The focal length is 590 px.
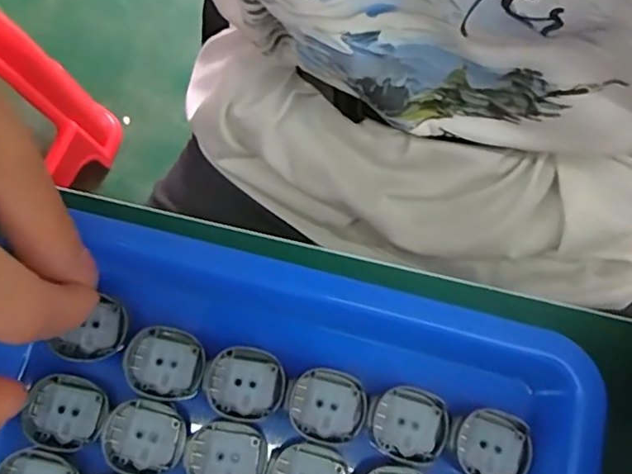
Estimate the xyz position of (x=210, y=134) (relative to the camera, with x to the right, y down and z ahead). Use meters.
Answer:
(-0.070, -0.068, 0.384)

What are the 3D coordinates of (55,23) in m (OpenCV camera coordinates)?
(-0.440, -0.361, 0.965)

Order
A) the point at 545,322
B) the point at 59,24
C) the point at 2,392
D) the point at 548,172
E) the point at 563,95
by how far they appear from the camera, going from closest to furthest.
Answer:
the point at 2,392, the point at 545,322, the point at 563,95, the point at 548,172, the point at 59,24

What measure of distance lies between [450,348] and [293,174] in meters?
0.165

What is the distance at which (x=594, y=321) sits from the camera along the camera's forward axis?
0.229 meters

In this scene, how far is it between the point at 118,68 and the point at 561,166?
838 millimetres

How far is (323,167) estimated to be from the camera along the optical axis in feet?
1.149

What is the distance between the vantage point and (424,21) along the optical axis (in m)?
0.261

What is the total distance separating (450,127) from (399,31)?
63 mm

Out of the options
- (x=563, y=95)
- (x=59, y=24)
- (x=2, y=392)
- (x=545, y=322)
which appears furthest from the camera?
(x=59, y=24)

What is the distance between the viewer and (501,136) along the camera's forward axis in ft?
0.992

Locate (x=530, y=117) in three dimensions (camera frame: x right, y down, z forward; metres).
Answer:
(0.101, -0.057, 0.284)

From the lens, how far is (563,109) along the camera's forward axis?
270 mm

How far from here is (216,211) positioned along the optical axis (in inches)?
16.50

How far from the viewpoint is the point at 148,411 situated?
21.1 centimetres

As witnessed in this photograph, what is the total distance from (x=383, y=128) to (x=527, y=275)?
0.124 metres

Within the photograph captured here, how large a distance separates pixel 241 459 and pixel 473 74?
0.642ft

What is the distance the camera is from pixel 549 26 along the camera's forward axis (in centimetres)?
23.0

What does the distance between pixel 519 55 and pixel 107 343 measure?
0.206m

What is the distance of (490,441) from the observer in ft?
0.710

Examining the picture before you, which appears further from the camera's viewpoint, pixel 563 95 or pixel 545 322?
pixel 563 95

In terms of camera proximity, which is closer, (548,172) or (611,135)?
(611,135)

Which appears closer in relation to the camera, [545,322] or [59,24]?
[545,322]
